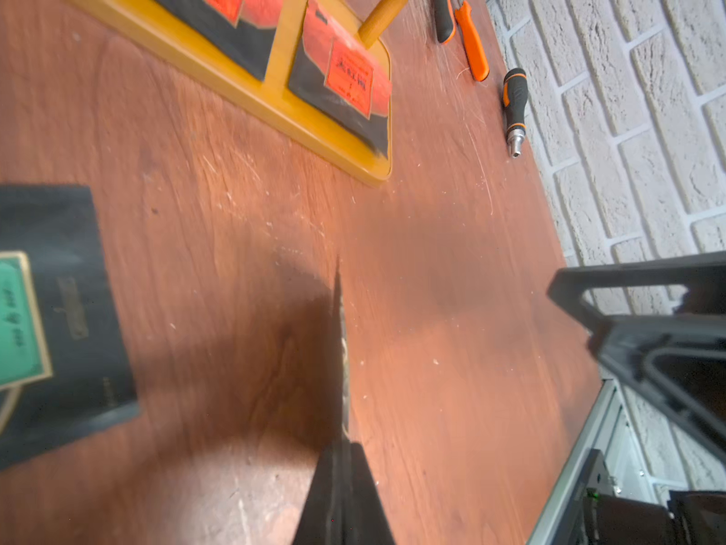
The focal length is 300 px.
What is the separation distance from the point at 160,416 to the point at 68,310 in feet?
0.152

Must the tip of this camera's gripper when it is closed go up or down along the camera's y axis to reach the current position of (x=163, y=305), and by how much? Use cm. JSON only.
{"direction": "up", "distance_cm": 4.0}

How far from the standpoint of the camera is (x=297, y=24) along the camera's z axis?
0.660 feet

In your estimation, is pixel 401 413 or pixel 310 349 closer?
pixel 310 349

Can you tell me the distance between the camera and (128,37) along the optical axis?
0.433 ft

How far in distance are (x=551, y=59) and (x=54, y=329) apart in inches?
30.02

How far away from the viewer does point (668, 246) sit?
0.510 metres

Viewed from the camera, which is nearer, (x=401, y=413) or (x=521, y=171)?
(x=401, y=413)

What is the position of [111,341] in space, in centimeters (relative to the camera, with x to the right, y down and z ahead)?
(-8.9, 2.3, 10.2)

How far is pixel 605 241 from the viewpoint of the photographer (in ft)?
1.843

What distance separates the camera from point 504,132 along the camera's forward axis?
1.582 feet

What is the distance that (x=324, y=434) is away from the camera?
0.152 m

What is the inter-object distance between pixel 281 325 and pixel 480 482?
0.656ft

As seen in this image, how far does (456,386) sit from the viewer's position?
243 millimetres

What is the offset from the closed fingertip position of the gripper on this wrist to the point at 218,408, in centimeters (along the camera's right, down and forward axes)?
(-5.4, 0.0, 2.8)

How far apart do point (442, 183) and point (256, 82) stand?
0.197 m

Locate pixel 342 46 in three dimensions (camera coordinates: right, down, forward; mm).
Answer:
(-15, -150, 220)

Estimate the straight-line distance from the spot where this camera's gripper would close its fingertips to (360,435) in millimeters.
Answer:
81

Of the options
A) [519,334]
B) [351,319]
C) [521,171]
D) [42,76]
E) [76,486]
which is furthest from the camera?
[521,171]

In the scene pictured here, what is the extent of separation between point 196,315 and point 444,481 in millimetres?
190

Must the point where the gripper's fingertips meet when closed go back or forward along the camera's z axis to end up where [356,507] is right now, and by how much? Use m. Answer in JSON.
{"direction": "back", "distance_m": 0.029}

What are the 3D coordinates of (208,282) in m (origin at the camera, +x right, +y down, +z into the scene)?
(-0.069, 0.004, 0.132)

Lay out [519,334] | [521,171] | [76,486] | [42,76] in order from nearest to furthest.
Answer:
[76,486], [42,76], [519,334], [521,171]

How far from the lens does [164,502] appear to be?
10.2cm

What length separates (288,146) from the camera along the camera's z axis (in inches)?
7.22

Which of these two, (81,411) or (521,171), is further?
(521,171)

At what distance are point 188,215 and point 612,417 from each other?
2.156ft
